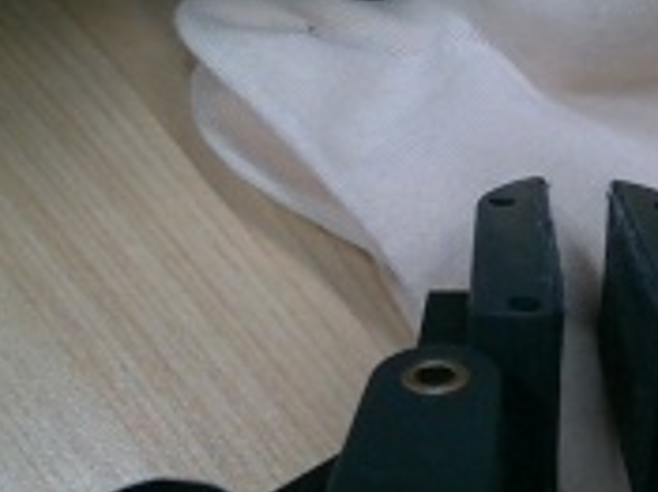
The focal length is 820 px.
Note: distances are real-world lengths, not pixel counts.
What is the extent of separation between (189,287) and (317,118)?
3.2 cm

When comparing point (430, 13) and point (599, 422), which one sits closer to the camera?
point (599, 422)

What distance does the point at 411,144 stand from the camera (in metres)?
0.11

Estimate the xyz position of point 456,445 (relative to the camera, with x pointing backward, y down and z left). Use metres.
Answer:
(-0.061, 0.015, -0.010)

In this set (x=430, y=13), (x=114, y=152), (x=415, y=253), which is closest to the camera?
(x=415, y=253)

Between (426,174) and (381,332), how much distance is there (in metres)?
0.02

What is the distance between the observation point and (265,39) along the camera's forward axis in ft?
0.42

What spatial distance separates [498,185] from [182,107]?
59mm

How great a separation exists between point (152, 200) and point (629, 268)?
0.08 metres

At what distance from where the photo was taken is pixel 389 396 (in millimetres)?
67

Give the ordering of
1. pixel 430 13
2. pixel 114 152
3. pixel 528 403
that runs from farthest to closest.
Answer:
pixel 114 152 > pixel 430 13 > pixel 528 403

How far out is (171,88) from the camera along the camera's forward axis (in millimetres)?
146

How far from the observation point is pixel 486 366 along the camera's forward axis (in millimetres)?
69

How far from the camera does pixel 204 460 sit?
114mm

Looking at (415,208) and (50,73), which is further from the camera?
(50,73)

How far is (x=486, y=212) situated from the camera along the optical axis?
92 millimetres

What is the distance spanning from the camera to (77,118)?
14.8 centimetres

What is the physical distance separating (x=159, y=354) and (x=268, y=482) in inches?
1.00

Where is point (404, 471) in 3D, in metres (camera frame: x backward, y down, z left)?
(-0.059, 0.016, -0.006)

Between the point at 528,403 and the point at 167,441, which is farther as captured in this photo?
the point at 167,441

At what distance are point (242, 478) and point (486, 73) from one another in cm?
6.5

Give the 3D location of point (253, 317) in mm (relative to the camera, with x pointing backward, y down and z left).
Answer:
(-122, 10, 10)

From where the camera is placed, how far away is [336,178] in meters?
0.11
